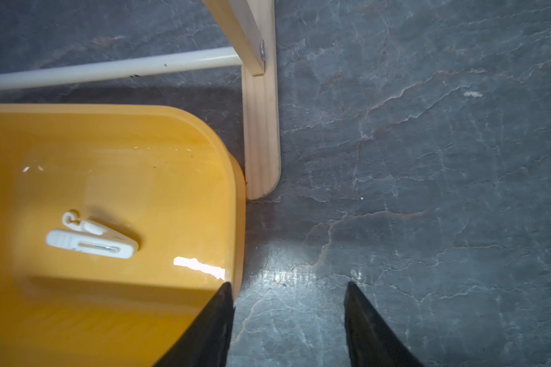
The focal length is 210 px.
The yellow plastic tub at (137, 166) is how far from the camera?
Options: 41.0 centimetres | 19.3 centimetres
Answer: 19.3 centimetres
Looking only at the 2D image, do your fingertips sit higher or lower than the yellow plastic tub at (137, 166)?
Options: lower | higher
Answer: lower
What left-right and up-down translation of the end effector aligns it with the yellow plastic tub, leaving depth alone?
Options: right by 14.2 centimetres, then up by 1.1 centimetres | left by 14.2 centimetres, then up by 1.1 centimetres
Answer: left by 14.2 centimetres, then up by 1.1 centimetres
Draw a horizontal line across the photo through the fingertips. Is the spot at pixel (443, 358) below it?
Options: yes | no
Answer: yes
